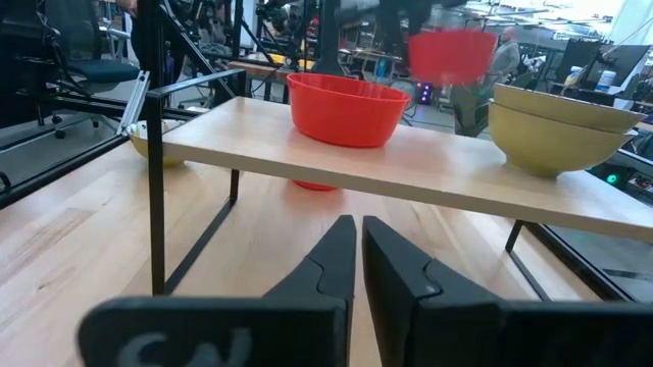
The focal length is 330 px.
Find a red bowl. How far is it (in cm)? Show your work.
Position in the image: (348, 110)
Opposite edges: (291, 101), (397, 122)
Apparent size = √((397 − 291)² + (122 − 101)²) = 108 px
Physical size ≈ 9.9 cm
Distance = focal length × physical size ÷ apparent size = 330 × 9.9 ÷ 108 = 30.2 cm
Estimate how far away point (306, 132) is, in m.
0.310
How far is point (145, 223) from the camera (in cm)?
39.5
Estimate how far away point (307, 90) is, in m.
0.287
